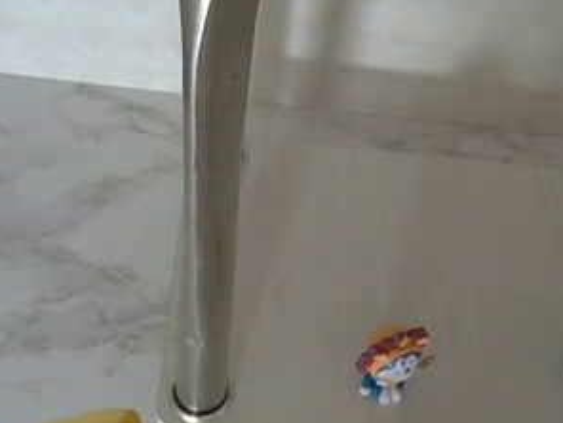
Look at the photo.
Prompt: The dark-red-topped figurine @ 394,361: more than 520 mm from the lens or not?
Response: No

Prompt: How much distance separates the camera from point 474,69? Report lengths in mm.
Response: Roughly 570 mm

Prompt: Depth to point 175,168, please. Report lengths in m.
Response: Roughly 0.549 m

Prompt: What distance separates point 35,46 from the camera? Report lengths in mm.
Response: Roughly 570 mm

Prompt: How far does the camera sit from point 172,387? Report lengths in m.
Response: Roughly 0.370 m

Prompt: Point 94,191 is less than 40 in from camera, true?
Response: Yes

